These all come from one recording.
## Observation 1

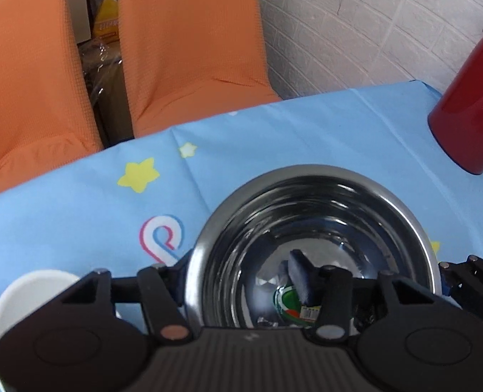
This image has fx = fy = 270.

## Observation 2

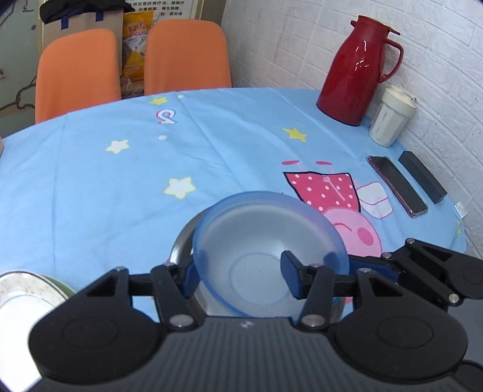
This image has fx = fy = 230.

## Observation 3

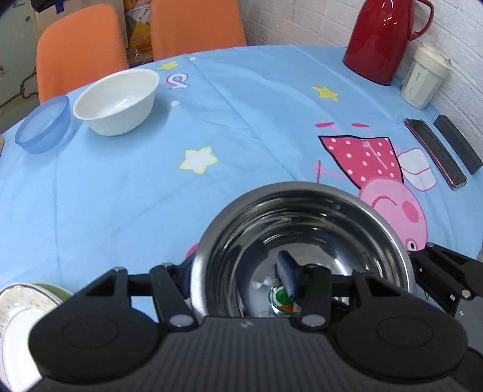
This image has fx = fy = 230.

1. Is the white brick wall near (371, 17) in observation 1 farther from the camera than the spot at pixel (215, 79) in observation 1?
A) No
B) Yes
A
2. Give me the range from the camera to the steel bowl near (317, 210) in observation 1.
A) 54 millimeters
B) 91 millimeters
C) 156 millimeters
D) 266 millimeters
C
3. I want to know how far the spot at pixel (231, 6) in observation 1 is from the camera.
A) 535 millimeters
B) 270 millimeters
A
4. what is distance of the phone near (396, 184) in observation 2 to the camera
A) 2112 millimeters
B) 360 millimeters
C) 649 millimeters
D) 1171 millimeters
B
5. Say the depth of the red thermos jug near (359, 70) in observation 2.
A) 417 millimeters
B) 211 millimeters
A
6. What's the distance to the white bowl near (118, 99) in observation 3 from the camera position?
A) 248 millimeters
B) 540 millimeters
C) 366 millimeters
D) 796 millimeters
A
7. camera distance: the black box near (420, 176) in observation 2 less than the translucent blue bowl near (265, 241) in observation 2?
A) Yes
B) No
B
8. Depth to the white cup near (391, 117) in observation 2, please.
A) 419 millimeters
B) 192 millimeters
A
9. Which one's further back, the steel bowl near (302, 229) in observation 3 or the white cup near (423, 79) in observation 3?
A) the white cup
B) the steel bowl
A
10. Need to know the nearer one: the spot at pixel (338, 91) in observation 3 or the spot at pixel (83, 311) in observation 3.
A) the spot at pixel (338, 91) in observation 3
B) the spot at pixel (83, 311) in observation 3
B
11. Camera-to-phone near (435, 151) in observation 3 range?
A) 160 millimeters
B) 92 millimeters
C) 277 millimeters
C
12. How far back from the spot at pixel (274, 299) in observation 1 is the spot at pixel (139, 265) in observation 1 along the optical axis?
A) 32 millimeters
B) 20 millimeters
A
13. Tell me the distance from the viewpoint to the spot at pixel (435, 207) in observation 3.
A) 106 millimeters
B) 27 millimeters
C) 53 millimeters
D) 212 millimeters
D
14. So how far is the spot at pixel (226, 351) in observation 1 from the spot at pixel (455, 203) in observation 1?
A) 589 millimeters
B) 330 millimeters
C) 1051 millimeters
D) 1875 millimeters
B
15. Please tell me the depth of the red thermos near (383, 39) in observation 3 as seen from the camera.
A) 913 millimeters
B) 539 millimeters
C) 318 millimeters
C
